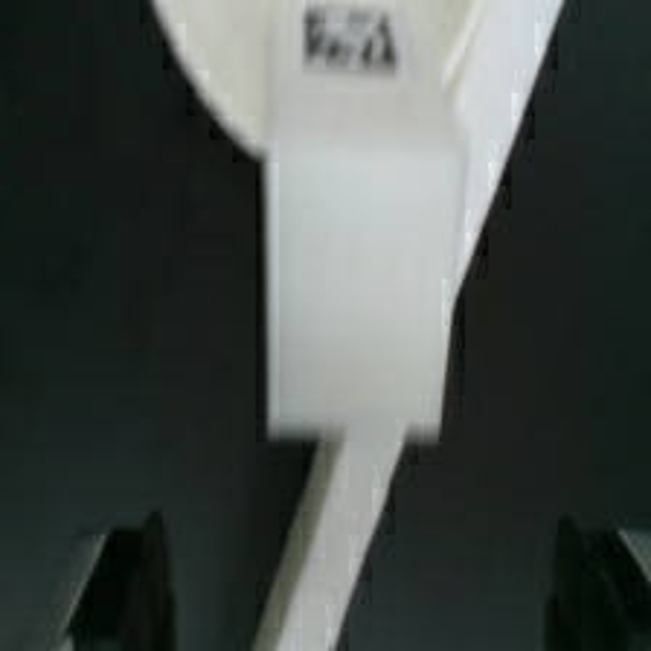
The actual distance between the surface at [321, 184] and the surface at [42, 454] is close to 17.2 cm.
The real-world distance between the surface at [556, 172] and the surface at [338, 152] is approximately 13.0 cm.
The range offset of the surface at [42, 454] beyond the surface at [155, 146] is 2.9 cm.
